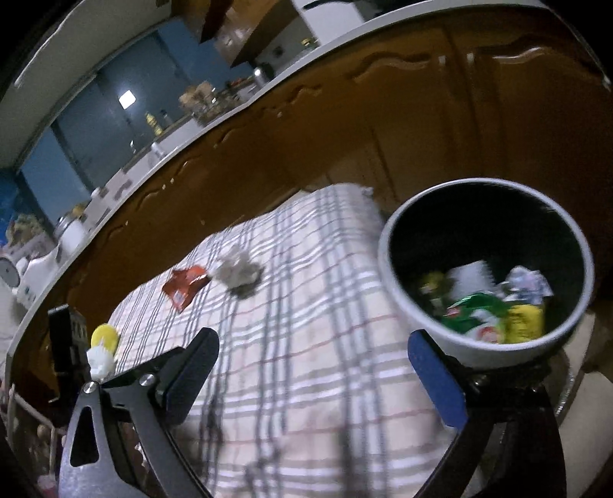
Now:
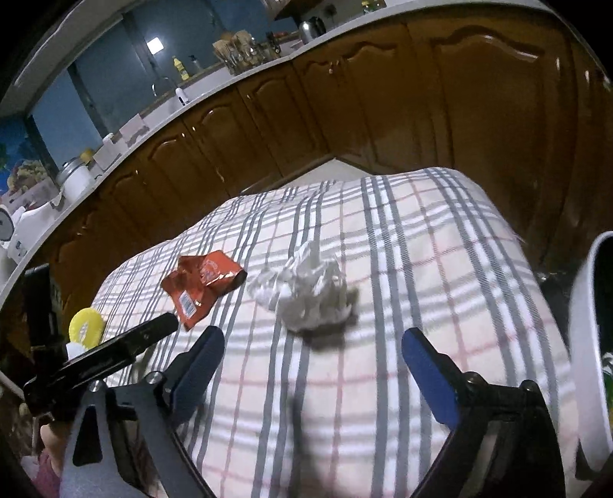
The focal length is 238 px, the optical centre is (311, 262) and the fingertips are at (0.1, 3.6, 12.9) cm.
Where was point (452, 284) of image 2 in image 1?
[308, 251]
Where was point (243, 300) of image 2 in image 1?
[210, 288]
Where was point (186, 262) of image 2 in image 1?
[177, 273]
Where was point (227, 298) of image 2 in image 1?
[202, 290]
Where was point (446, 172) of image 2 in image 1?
[332, 187]
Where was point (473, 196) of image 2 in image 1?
[341, 198]
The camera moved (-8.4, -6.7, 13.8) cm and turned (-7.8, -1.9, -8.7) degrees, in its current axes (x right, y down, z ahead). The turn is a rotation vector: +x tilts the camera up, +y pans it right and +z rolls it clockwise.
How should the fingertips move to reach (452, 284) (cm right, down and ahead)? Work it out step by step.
Same point in image 1: (308, 251)
Lens distortion: too large to triangulate
Depth ≈ 14.0 cm
Right of the camera ≈ 9.5 cm
Down from the camera ≈ 1.5 cm
Offset = (right, down, depth) - fingertips = (9.5, 1.5, 14.0) - (0.1, 3.6, 12.9) = (9.4, -2.1, 1.1) cm
Between the fingers? no
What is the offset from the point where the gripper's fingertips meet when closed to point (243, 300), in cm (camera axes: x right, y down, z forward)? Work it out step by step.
Same point in image 1: (210, 288)
Lens distortion: small
With the camera's turn undone = (210, 288) rotated by (7.8, 1.9, 8.7) degrees = (219, 241)
Parallax in y = 241 - 300 = -59 px
Pixels from centre = 241 - 262 = -21 px
Depth = (focal length × move down - pixels from centre × move ahead) / parallax = (238 × (-6.7) - (-21) × 13.8) / (-59) = (-1594.6 - (-289.8)) / (-59) = -1304.8 / (-59) = 22.1 cm
Right of the camera ≈ -6.6 cm
Down from the camera ≈ 3.6 cm
Offset = (right, down, depth) - fingertips = (-6.6, 3.6, 22.1) - (0.1, 3.6, 12.9) = (-6.7, 0.0, 9.2) cm
Between the fingers? no
